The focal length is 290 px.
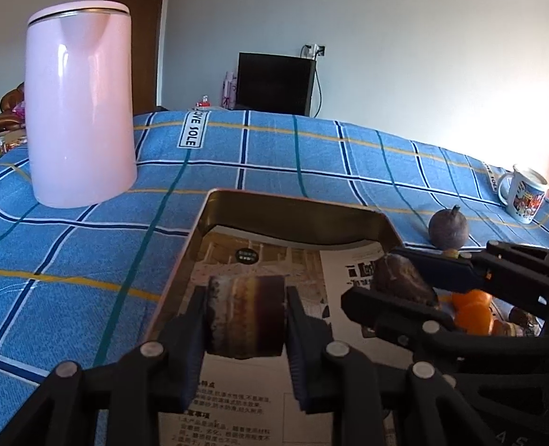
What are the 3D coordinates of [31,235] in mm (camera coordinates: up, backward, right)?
(-12, -195, -221)

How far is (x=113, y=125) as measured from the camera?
0.836ft

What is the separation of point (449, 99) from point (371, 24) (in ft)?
1.966

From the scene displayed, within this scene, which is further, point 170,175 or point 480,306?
point 170,175

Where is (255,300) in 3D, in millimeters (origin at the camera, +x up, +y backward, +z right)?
(-27, -99, -6)

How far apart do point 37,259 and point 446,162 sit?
629 millimetres

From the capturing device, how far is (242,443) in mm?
106

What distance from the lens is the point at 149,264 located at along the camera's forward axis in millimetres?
199

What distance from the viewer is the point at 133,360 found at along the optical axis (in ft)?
0.223

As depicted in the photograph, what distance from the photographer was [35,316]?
131mm

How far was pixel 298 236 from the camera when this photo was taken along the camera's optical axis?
250 millimetres

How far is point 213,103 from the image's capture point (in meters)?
2.721

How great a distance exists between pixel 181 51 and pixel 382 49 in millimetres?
2836

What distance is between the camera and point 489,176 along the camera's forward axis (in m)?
0.501

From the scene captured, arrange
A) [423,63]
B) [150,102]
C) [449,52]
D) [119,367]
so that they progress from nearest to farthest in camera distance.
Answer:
1. [119,367]
2. [449,52]
3. [423,63]
4. [150,102]

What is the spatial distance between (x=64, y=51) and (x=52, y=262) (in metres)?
0.190

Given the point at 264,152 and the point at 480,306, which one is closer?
the point at 480,306

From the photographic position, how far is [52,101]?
0.636 ft

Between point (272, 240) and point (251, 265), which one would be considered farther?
point (272, 240)

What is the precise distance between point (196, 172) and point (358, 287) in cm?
28.5

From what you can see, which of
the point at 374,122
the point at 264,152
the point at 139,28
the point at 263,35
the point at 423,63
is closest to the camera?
the point at 264,152

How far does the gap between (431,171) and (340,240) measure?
1.089 ft

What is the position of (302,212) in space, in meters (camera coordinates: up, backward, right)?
(0.008, -0.236, 0.023)
